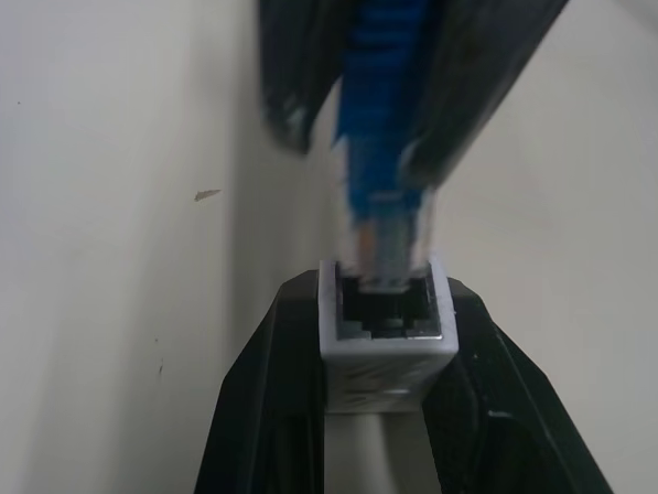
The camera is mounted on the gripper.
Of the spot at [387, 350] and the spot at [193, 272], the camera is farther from the spot at [193, 272].
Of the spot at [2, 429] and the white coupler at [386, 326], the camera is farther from the spot at [2, 429].
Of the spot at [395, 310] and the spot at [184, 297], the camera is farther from the spot at [184, 297].
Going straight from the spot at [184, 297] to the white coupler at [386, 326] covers 5.7 cm.
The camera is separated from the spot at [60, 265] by 10.5 cm.
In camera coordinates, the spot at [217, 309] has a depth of 10.2 cm.
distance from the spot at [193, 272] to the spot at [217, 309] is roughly 1.2 cm
